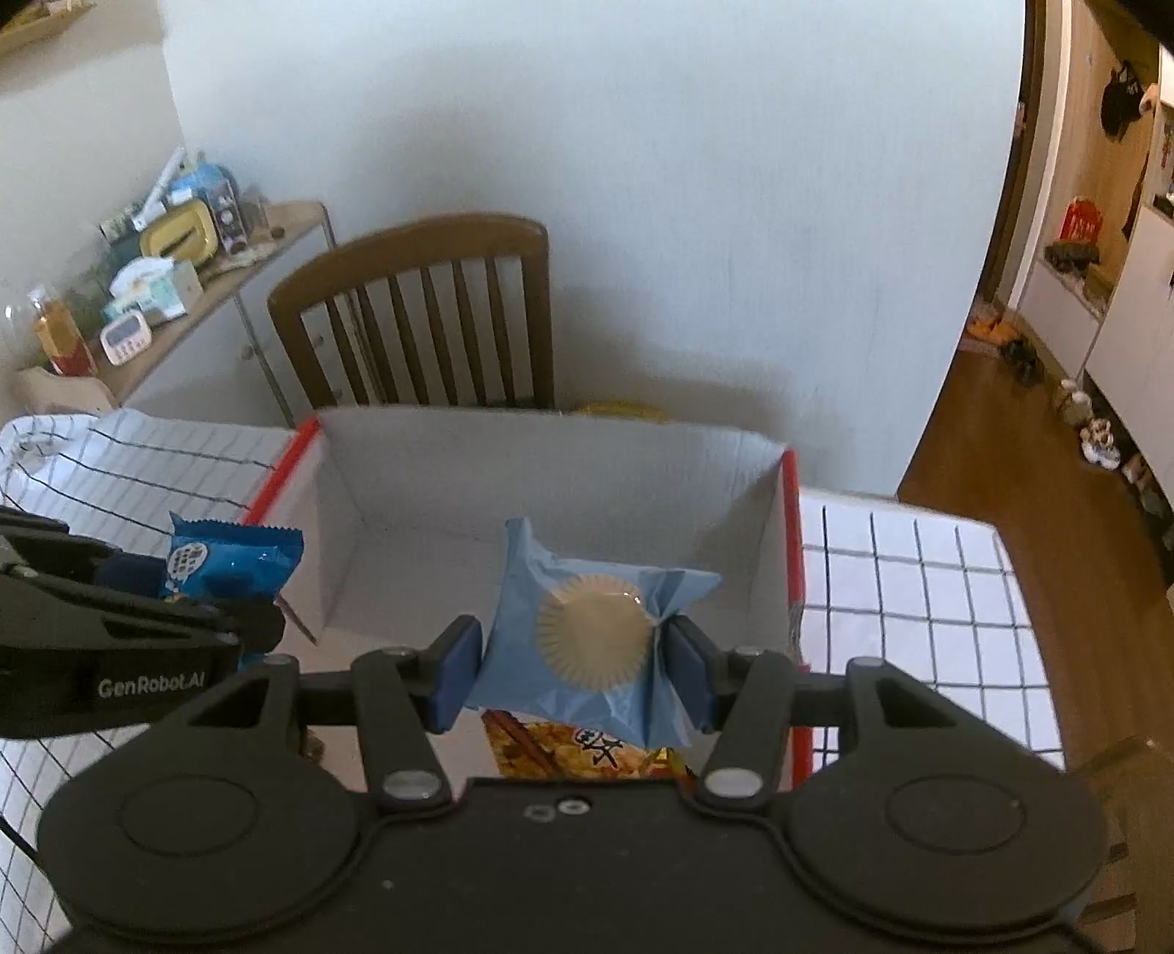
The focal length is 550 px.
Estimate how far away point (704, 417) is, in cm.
118.6
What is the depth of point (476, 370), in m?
0.960
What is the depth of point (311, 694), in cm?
8.1
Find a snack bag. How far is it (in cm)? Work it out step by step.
Location: (572, 654)
Edges: (574, 726), (614, 563)
Size in pixels = √((614 - 574)² + (726 - 563)²) = 168 px
Physical size ≈ 4.5 cm
Depth = focal length · physical size / size in pixels = 550 · 4.5 / 168 = 14.7 cm
